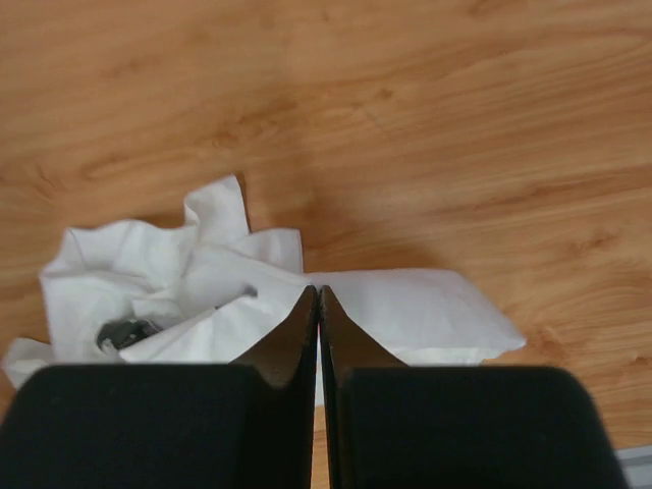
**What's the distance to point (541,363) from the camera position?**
Point (541,363) sits about 36.7 centimetres away.

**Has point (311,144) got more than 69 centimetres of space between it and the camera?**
nope

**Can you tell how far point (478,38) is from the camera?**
Roughly 33.4 centimetres.

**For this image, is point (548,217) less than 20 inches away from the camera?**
yep

